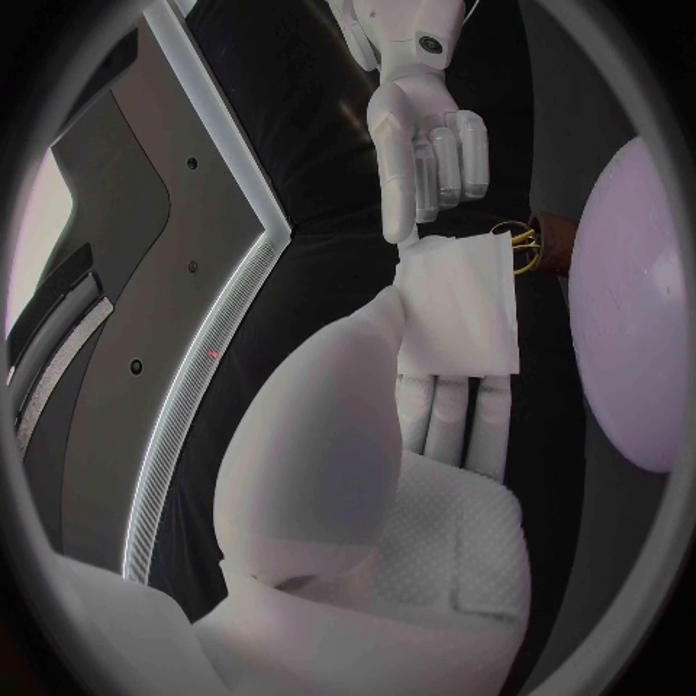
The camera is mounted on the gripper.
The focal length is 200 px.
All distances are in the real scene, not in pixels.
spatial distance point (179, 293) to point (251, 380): 697 millimeters
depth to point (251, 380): 1050 millimeters
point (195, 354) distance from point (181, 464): 687 millimeters
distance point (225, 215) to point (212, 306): 537 millimeters
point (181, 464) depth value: 1054 millimeters
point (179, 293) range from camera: 977 millimeters
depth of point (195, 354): 1128 millimeters
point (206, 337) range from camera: 1182 millimeters
